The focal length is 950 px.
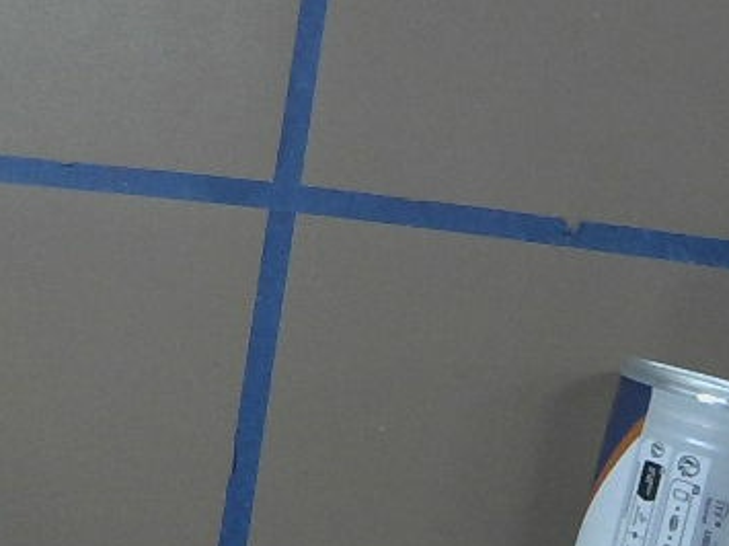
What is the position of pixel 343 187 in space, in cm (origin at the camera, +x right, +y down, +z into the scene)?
(-0.7, -3.1, 34.2)

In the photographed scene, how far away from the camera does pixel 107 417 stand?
1.161 ft

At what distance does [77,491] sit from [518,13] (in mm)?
232

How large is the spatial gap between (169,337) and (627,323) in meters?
0.162

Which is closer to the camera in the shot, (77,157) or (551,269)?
(551,269)

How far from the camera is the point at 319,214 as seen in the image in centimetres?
34.3

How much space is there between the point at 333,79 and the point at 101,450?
0.156m

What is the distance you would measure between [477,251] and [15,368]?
172mm

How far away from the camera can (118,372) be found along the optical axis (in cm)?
35.4

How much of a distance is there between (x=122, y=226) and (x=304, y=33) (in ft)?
0.317

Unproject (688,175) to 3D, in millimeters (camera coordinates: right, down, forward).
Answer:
(112, -34, 321)

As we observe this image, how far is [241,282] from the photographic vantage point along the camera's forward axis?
34.7 cm

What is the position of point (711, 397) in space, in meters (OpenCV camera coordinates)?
(0.093, 0.034, 0.251)

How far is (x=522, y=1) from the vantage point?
1.093 ft

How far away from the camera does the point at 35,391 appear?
0.359 meters

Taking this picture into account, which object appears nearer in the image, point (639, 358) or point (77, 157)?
point (639, 358)

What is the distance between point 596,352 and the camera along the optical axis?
1.063 ft

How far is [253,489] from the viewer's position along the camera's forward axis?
34.4 centimetres

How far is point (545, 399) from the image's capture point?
0.327m
